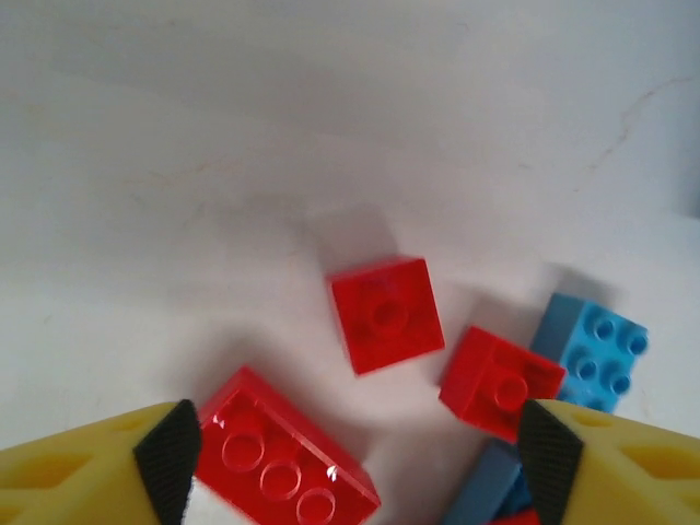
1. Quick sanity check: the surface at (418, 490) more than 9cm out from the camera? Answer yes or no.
Yes
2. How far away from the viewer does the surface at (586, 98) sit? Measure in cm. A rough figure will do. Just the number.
17
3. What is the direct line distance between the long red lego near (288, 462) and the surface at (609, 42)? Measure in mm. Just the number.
198
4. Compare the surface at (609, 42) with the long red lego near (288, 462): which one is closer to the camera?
long red lego near (288, 462)
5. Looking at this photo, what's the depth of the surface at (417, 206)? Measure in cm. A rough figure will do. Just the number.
16
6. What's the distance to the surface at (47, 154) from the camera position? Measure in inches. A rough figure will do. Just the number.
5
